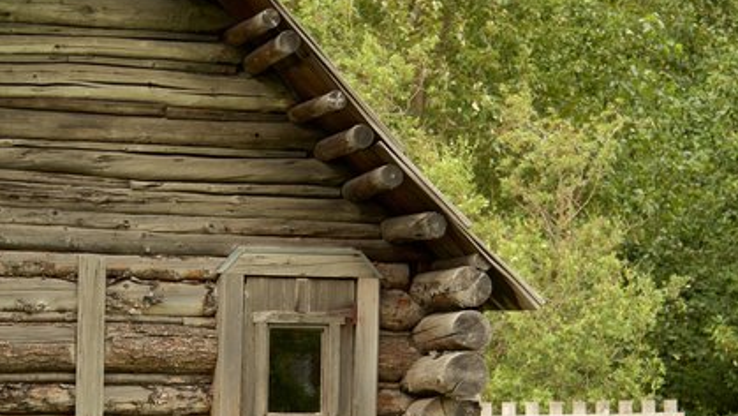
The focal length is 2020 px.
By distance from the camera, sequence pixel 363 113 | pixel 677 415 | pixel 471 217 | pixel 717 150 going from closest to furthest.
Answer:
pixel 363 113
pixel 677 415
pixel 471 217
pixel 717 150

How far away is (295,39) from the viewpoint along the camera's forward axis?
41.3ft

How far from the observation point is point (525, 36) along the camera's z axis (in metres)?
33.6

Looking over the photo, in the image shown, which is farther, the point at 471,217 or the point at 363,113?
the point at 471,217

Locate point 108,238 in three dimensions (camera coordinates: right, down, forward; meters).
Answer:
(-1.67, 0.20, 12.90)

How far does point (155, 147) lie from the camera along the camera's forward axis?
42.9 ft

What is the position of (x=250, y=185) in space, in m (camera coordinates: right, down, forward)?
(-0.78, -0.15, 13.29)

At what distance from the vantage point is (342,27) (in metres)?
27.9

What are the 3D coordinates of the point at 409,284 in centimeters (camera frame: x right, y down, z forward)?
(27, 51, 1355)

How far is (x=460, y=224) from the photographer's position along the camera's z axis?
12940mm

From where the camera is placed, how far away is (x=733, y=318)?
33.9m

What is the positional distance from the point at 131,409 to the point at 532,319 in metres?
12.9

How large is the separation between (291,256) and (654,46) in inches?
862

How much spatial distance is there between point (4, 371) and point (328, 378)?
213 cm

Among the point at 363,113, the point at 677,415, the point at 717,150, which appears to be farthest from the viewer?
the point at 717,150

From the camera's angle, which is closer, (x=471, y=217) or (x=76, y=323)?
(x=76, y=323)

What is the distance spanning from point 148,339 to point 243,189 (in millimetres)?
1207

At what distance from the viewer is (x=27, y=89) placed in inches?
503

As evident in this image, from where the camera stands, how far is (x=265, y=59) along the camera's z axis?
42.3ft

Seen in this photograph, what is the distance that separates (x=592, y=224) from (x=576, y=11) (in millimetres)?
8009

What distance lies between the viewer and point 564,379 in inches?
995

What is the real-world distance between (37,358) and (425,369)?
252 centimetres

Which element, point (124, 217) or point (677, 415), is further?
point (677, 415)
